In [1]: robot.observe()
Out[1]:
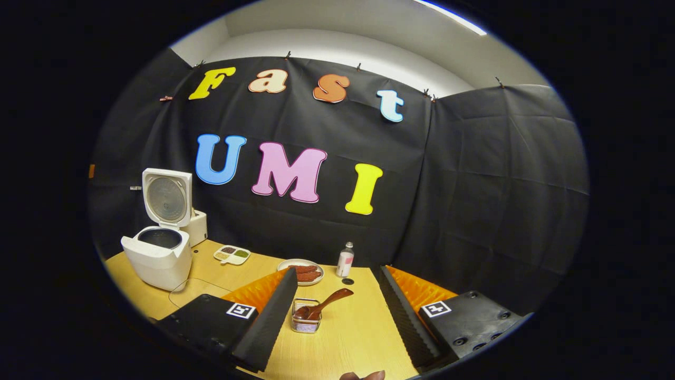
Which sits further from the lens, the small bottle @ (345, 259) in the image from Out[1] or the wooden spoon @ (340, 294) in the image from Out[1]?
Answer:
The small bottle
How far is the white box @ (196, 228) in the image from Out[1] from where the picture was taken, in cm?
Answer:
About 59.6 cm
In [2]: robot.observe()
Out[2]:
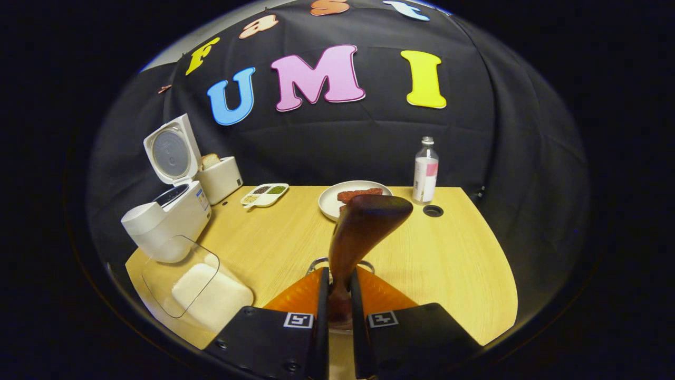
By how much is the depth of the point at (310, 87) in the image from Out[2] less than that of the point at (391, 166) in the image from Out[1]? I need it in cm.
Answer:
40.2 cm
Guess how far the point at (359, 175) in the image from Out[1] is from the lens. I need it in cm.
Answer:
About 88.7 cm
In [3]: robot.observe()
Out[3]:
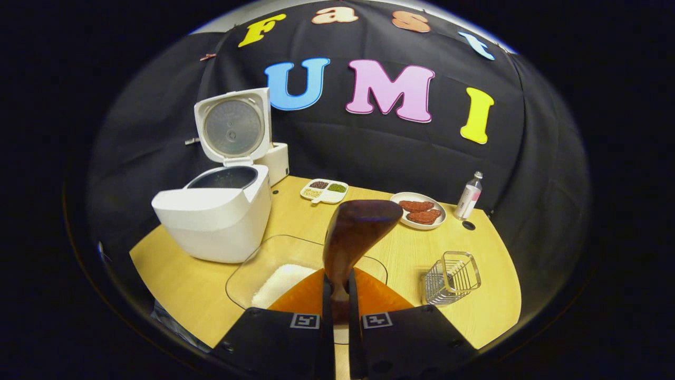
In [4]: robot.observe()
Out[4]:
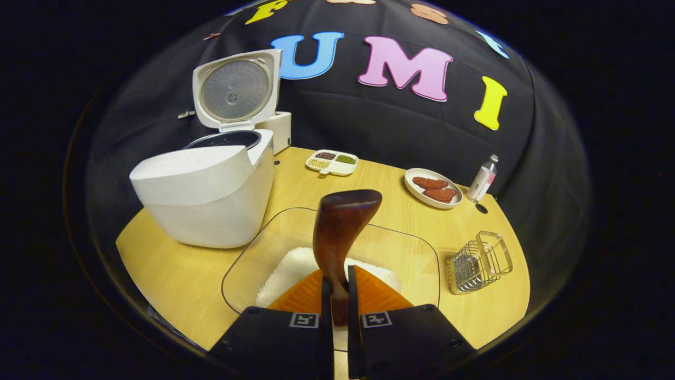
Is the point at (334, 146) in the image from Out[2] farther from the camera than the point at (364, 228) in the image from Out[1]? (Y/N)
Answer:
N
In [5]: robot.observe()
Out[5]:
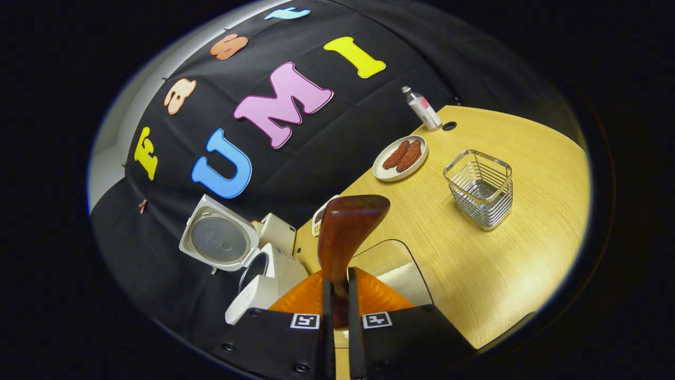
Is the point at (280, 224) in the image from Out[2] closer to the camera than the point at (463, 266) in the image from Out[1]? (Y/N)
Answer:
Y
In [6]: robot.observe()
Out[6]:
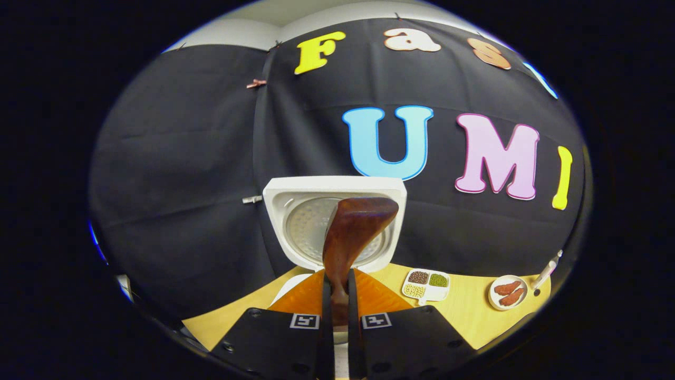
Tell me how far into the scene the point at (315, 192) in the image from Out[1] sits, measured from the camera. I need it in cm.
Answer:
About 85.9 cm
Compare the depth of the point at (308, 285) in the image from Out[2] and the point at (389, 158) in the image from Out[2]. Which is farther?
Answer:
The point at (389, 158) in the image from Out[2]
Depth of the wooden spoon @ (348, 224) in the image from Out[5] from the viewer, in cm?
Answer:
About 8.6 cm
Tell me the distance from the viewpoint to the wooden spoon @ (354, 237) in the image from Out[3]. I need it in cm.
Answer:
About 8.1 cm
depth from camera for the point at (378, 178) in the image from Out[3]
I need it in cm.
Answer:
About 75.1 cm
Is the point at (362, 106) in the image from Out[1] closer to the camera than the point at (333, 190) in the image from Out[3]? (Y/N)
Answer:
N
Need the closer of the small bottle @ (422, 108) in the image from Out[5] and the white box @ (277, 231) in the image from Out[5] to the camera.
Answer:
The small bottle
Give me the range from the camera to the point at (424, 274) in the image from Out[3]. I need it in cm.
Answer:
About 29.4 cm
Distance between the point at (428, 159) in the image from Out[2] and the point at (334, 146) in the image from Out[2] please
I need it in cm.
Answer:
About 37.9 cm
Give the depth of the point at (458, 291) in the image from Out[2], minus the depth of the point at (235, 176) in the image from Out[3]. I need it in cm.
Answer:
-25.7 cm
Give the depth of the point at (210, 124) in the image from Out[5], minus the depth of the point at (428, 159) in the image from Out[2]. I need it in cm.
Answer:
22.4 cm
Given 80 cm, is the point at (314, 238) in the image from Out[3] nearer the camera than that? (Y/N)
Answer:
Y
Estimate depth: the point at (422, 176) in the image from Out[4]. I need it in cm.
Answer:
About 53.6 cm
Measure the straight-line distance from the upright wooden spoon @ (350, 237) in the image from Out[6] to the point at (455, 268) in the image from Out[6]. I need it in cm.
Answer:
About 74.5 cm
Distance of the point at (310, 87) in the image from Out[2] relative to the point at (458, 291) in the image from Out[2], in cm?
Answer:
About 76.7 cm
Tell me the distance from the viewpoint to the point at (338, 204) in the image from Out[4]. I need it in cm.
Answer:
About 8.1 cm
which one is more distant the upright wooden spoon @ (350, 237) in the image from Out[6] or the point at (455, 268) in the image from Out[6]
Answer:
The point at (455, 268) in the image from Out[6]
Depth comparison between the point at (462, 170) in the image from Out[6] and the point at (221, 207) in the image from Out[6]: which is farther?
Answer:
The point at (221, 207) in the image from Out[6]
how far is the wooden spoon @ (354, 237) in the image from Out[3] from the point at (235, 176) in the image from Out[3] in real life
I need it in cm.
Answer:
About 46.2 cm
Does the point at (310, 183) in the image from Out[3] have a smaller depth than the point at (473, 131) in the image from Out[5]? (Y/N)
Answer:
N
